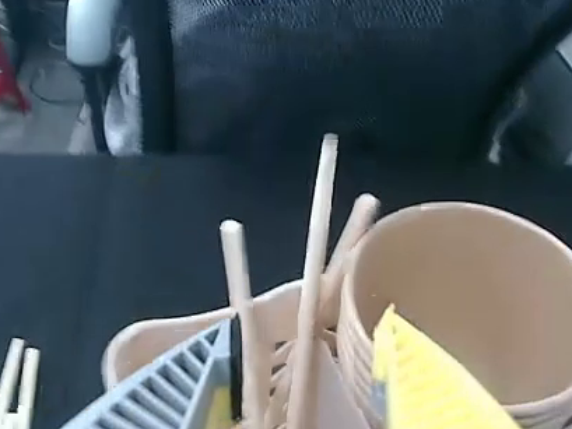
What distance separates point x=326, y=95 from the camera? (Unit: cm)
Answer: 62.6 centimetres
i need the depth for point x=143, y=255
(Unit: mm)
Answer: 436 millimetres
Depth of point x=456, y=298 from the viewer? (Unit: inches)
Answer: 9.2 inches
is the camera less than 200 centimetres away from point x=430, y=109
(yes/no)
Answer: yes
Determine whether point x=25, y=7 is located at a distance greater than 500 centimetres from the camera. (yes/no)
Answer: no
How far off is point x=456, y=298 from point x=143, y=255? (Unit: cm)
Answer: 25.9 centimetres
